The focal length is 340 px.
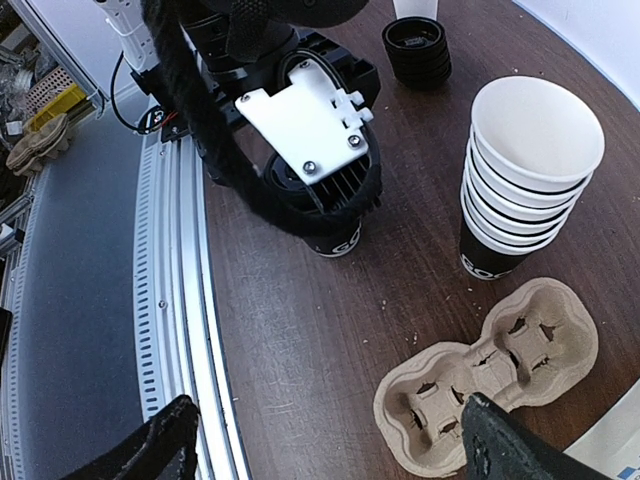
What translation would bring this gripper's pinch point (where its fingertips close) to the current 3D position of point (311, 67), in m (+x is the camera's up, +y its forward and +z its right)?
(0.152, 0.087, -0.010)

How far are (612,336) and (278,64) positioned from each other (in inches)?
15.72

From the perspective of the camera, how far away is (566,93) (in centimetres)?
17.1

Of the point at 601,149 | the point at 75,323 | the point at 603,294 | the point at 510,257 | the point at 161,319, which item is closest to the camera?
the point at 601,149

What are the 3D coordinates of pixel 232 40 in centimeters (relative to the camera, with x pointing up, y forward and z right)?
(9.9, 14.7, -4.7)

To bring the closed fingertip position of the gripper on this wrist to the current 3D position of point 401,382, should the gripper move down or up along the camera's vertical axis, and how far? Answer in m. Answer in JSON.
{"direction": "down", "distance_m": 0.069}

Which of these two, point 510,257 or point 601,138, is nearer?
point 601,138

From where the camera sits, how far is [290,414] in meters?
0.311

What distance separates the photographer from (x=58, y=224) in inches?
20.99

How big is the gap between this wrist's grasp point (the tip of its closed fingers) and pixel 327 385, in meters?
0.243

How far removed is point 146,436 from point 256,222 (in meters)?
0.365

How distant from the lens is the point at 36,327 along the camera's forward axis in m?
0.436

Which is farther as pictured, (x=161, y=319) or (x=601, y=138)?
(x=161, y=319)

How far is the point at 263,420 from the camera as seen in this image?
31.3cm

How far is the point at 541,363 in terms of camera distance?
0.269 meters

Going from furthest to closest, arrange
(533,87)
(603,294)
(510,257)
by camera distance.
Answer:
(603,294)
(510,257)
(533,87)

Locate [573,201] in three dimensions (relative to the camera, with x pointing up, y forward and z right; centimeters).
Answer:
(2.3, 17.3, 15.6)

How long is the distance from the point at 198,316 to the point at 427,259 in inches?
10.70

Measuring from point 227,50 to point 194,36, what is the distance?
22 mm

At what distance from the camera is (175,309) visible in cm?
39.1

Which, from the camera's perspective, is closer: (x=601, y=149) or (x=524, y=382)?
(x=601, y=149)

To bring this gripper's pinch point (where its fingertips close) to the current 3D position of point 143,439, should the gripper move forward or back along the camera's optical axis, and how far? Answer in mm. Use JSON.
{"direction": "back", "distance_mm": 28}

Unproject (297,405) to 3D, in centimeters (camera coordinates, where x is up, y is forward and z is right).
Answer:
(-16.9, 31.4, -2.8)

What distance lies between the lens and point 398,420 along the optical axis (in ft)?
0.837

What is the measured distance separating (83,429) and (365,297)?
0.432 m

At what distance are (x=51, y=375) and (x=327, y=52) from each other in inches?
22.96

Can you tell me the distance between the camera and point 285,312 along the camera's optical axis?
14.22 inches
